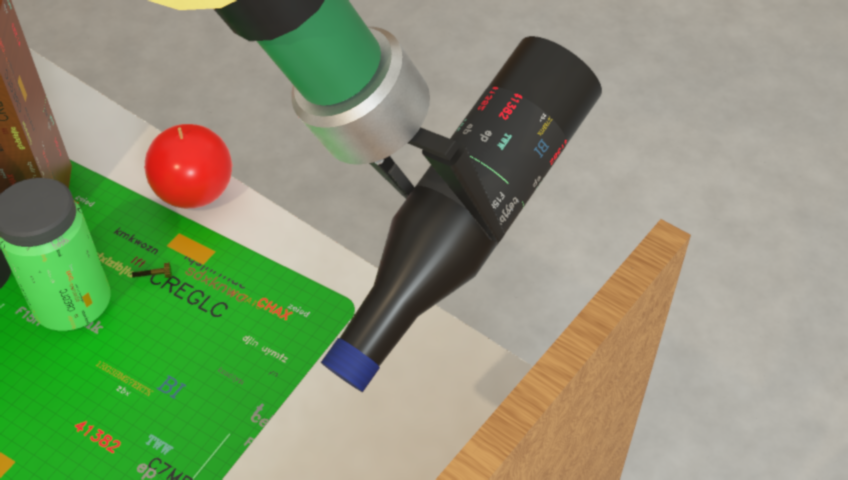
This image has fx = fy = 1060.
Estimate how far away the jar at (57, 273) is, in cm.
81.5
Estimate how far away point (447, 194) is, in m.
0.606
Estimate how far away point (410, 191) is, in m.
0.642
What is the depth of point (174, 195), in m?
0.857
